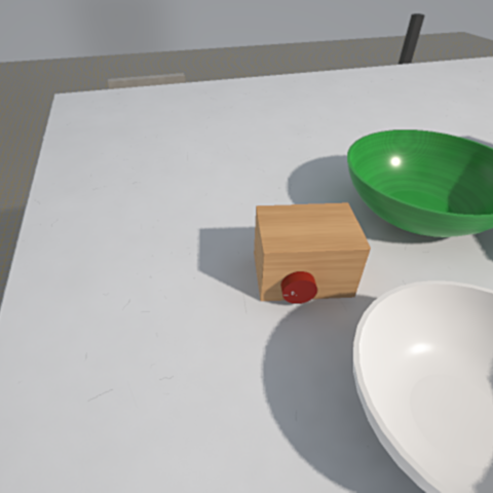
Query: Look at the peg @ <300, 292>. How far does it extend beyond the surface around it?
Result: 0.9cm
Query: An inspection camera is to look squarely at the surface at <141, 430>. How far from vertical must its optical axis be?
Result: 0°
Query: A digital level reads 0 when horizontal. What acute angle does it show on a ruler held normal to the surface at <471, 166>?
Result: 31°
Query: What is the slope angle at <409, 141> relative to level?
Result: 69°
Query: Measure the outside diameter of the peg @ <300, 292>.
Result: 2.6cm
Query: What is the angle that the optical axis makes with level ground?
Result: 41°
